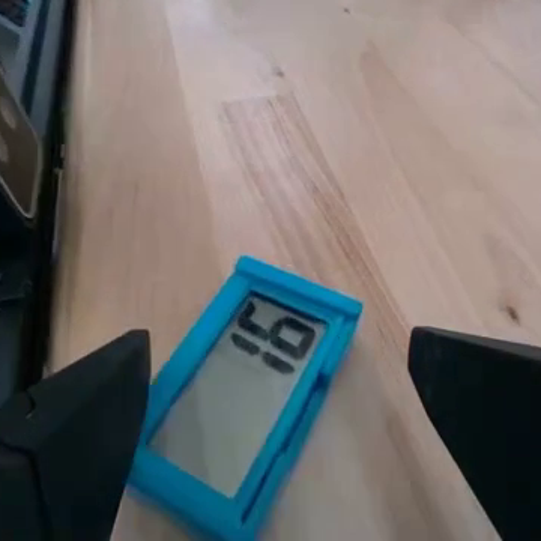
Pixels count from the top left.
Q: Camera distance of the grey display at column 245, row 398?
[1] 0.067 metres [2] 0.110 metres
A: [2] 0.110 metres
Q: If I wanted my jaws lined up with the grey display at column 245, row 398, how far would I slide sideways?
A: Left by 0.009 metres.
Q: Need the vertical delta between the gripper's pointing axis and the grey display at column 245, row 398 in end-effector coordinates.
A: Down by 0.010 metres.
